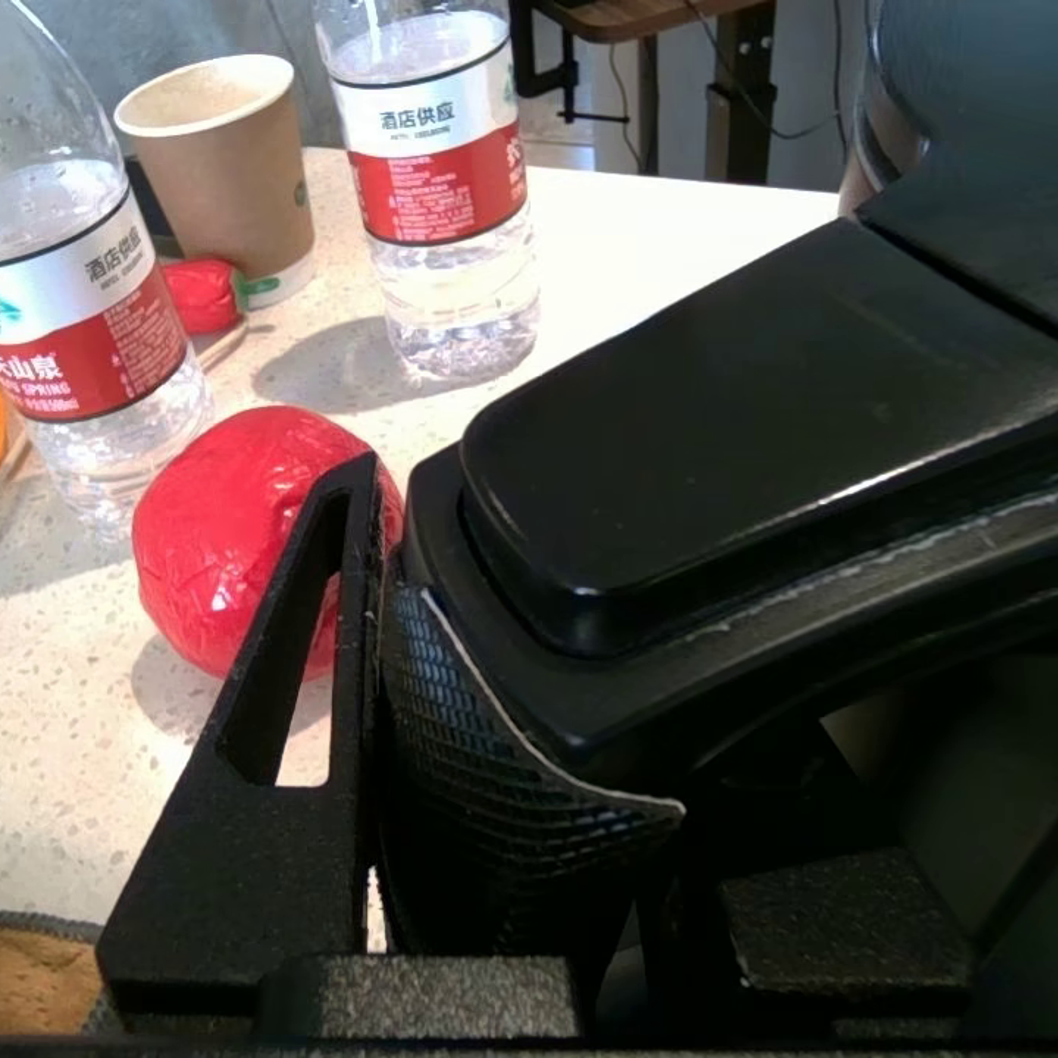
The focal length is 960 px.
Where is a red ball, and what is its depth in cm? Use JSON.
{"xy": [221, 504], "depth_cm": 25.6}
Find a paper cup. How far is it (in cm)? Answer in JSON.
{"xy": [207, 119], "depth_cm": 43.2}
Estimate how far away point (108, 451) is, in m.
0.320
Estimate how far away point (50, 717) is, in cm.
30.2
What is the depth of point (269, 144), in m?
0.416
